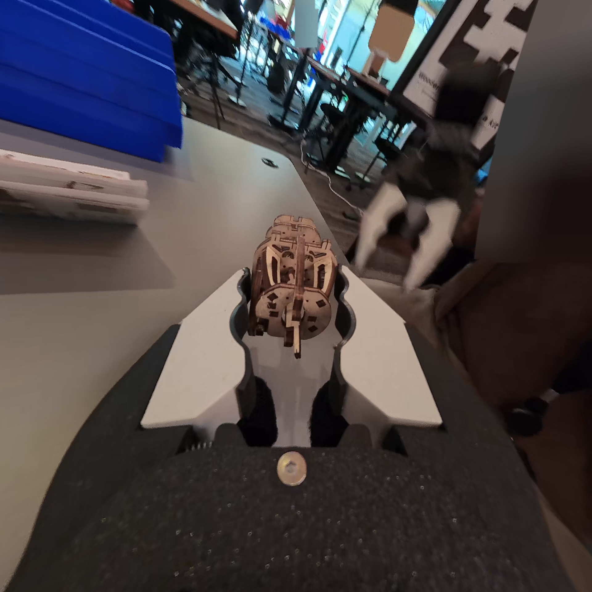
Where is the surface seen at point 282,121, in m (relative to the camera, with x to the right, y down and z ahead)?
(-0.173, -2.258, 3.211)

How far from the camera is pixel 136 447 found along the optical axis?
5.6 centimetres

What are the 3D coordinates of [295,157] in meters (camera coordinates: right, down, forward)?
(-0.005, -1.538, 2.750)

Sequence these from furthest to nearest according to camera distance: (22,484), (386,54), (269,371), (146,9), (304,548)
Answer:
1. (386,54)
2. (146,9)
3. (269,371)
4. (22,484)
5. (304,548)

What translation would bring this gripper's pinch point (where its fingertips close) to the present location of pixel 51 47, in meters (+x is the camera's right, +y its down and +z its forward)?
(-0.214, -0.202, 0.065)

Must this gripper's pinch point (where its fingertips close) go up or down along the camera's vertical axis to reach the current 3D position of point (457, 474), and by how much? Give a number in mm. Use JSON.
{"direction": "down", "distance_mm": 52}

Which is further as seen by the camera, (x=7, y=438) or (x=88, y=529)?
(x=7, y=438)

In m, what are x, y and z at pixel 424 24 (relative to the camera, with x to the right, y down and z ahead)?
(2.085, -4.419, 4.043)

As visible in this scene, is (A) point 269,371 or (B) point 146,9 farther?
(B) point 146,9

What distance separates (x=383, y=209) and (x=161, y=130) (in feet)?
0.885

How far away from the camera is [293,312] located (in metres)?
0.103

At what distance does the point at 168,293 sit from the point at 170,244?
6.1 cm

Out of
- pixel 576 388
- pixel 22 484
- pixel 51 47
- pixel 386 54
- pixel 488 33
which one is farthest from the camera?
pixel 386 54

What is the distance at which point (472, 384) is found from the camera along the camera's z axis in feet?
1.098

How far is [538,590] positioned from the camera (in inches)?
1.52

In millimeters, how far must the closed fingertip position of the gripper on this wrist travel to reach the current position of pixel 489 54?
579

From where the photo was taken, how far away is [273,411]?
0.569 feet

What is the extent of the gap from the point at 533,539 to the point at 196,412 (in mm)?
72

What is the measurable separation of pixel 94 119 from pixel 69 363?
27.4cm

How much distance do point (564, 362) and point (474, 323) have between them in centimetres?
9.7

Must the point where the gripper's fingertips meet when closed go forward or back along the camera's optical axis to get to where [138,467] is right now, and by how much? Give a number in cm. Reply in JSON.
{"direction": "back", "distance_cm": 10.0}

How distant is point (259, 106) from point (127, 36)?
4.001 m

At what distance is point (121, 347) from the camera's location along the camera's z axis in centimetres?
15.9

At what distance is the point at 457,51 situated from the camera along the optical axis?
44.4cm

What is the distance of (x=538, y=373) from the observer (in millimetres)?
281

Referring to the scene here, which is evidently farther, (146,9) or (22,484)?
(146,9)

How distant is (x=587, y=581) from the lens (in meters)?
0.216
